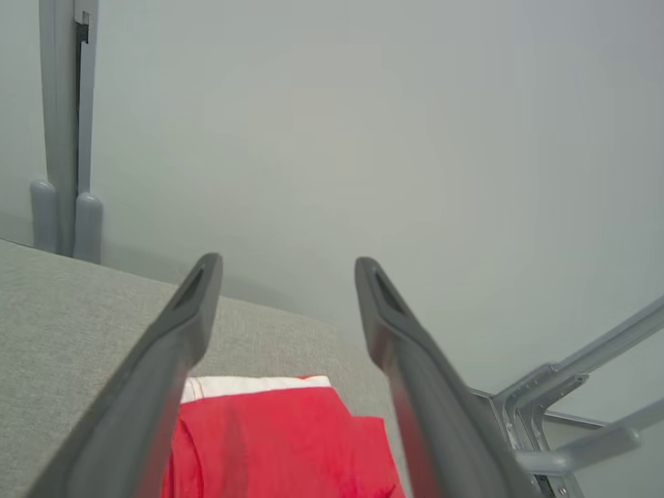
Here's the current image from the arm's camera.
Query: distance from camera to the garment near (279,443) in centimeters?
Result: 23.5 cm
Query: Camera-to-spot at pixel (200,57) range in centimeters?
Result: 40.1 cm
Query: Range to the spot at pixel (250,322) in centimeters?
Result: 34.2 cm
